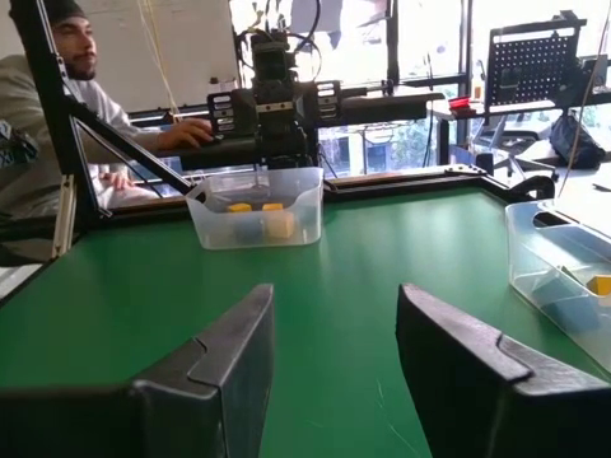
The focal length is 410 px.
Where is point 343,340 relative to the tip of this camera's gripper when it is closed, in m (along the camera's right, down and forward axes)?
(0.025, 0.084, 0.275)

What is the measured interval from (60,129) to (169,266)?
32.7 centimetres

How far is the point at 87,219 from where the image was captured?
73.0cm

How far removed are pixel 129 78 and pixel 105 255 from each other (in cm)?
269.1

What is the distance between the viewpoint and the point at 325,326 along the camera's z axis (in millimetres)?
406

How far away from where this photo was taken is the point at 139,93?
292.9cm

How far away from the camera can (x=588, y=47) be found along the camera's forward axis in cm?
228.9

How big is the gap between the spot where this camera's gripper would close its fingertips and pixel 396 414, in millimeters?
228

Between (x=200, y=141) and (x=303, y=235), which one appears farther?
(x=200, y=141)

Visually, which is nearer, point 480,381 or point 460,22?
point 480,381

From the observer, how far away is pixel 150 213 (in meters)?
0.757

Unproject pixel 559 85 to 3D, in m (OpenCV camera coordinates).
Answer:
(1.404, -0.793, 2.308)

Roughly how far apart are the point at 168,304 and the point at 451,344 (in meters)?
0.442

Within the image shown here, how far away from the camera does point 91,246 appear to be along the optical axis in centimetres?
66.6

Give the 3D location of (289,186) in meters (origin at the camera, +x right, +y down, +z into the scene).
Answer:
(-0.027, -0.072, 0.704)

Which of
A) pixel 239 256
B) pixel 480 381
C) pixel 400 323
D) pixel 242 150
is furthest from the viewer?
pixel 242 150

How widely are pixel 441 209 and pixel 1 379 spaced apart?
2.005 ft

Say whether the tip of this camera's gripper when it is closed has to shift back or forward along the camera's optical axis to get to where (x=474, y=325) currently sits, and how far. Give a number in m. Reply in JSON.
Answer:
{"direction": "back", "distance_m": 0.029}

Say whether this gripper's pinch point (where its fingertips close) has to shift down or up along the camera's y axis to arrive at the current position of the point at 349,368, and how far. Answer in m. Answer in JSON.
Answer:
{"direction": "down", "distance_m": 0.098}

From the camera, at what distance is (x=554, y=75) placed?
2.284 m

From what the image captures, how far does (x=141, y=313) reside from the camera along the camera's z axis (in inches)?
17.92

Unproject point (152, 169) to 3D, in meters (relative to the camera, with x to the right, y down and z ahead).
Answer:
(-0.269, -0.103, 0.724)

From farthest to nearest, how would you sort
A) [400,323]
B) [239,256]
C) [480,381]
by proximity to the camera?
[239,256], [400,323], [480,381]

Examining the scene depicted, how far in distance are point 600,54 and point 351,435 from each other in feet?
9.016

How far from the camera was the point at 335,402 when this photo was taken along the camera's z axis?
1.027ft

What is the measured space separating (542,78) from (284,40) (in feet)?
7.347

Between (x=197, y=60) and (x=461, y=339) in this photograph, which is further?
(x=197, y=60)
